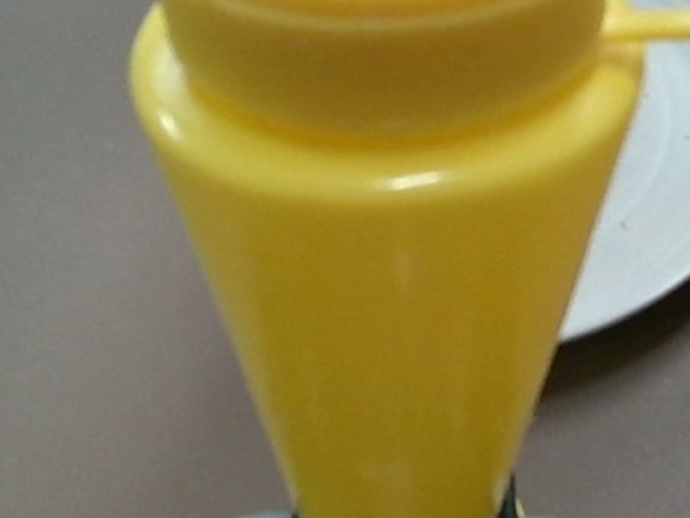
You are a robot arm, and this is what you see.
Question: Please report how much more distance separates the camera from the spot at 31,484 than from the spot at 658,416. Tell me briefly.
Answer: I'd say 6.2cm.

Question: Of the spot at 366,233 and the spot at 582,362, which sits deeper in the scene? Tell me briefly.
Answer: The spot at 582,362 is farther.

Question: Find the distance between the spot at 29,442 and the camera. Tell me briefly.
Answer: I'd estimate 29.4cm.

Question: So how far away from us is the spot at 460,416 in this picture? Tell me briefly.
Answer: Estimated at 8.9cm.

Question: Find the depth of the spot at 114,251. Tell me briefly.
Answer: Estimated at 32.5cm.

